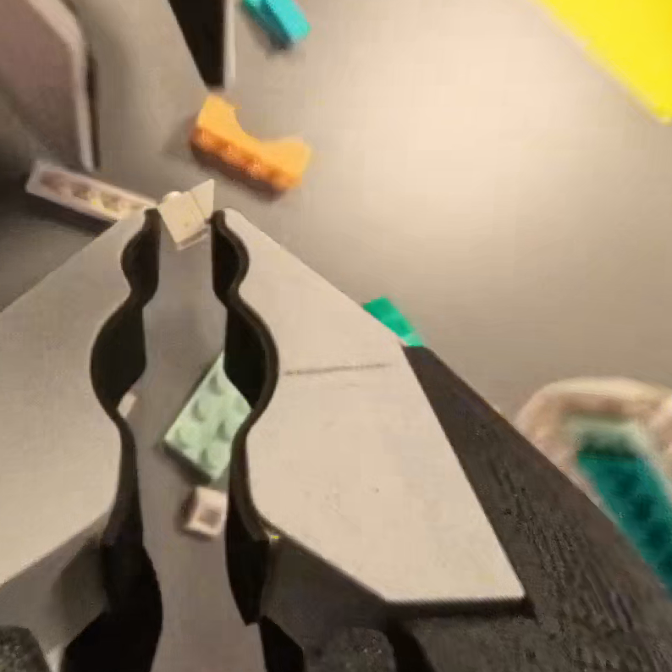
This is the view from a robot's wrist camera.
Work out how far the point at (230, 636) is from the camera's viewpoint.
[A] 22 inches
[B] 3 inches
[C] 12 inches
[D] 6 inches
[D] 6 inches
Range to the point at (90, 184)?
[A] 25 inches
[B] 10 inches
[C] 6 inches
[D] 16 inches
[C] 6 inches
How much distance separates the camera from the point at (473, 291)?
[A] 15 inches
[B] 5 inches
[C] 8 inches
[C] 8 inches
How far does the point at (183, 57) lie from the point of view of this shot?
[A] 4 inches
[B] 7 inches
[B] 7 inches
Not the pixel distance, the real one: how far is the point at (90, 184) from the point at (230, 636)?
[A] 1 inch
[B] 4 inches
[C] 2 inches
[B] 4 inches
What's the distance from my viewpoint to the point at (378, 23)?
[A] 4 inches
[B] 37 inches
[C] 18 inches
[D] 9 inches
[D] 9 inches
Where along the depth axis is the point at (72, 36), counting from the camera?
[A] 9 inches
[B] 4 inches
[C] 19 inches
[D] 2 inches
[B] 4 inches
